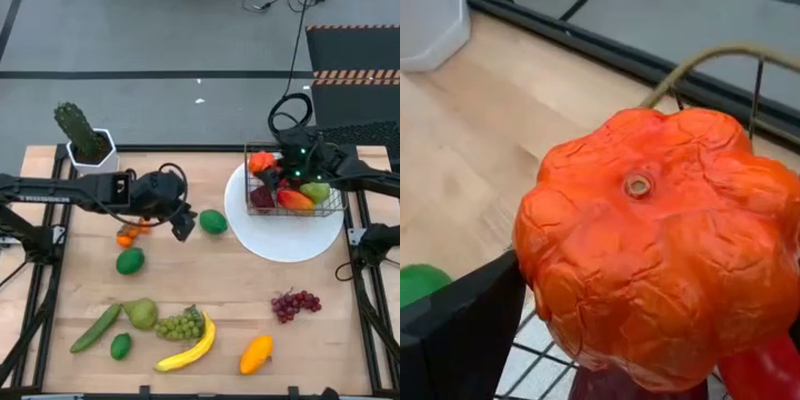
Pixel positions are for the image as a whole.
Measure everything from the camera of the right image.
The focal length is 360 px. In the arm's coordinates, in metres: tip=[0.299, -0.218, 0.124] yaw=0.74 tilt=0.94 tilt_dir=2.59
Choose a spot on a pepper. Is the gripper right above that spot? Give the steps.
Pepper: at (664, 240)
Going straight down, the gripper lands at: (646, 263)
Gap right in the image ≈ 0.012 m
Gap up in the image ≈ -0.006 m, ignoring height (the point only appears above the landing spot because of the viewpoint)
Image right, in the arm's axes = (cos(yaw), sin(yaw)) = (cos(0.74), sin(0.74)) = (0.738, 0.674)
Image up, in the arm's axes = (-sin(yaw), cos(yaw)) = (-0.674, 0.738)
Move = gap right * image right + gap up * image up = 0.012 * (0.738, 0.674) + (-0.006) * (-0.674, 0.738) = (0.013, 0.004) m
Target = tip + move = (0.299, -0.218) + (0.013, 0.004) = (0.312, -0.214) m
Distance to move = sqrt(0.013^2 + 0.004^2) = 0.014 m
Lined up (within 0.02 m)? 0.014 < 0.02, so yes
